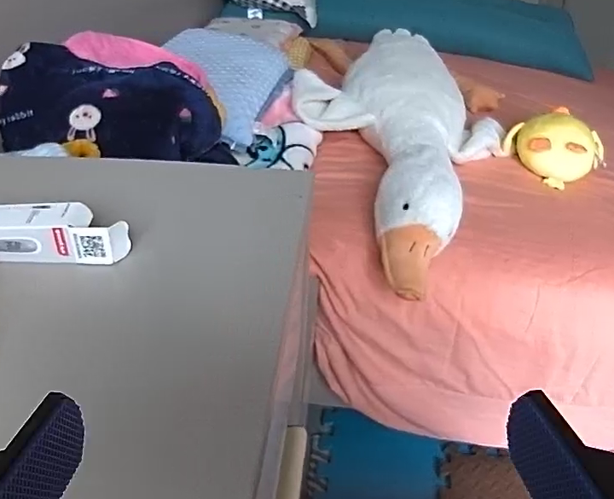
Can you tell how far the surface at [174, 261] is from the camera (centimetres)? Approximately 30.6 centimetres.
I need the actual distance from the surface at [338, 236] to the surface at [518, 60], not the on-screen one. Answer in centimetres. 134.2 centimetres or so.
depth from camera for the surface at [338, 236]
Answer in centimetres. The depth is 80.8 centimetres.
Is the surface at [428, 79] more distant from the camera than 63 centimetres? yep
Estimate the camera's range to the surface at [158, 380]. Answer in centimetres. I'd say 23.5 centimetres.
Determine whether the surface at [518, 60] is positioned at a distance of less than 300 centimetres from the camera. yep
